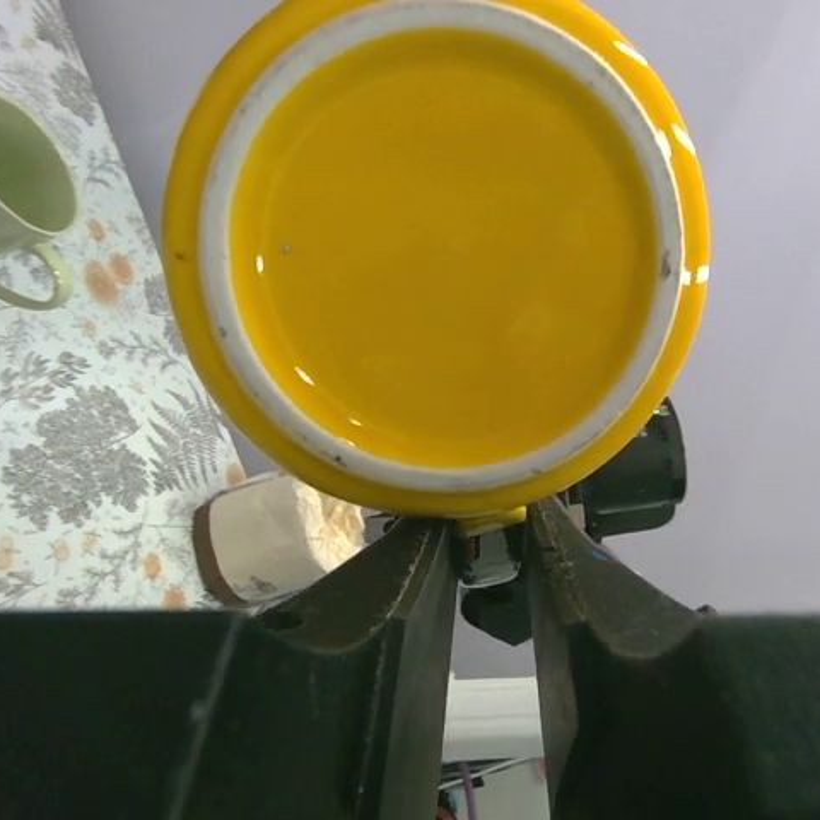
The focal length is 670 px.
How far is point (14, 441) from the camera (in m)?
0.447
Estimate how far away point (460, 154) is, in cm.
9.5
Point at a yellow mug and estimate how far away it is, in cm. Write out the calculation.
Pixel: (436, 238)
Opposite edges: (164, 258), (708, 258)
Span in pixels = 708 − 164 = 544 px
Physical span ≈ 7.9 cm
Depth = focal length × physical span ÷ span in pixels = 670 × 7.9 ÷ 544 = 9.7 cm
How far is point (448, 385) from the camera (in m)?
0.101
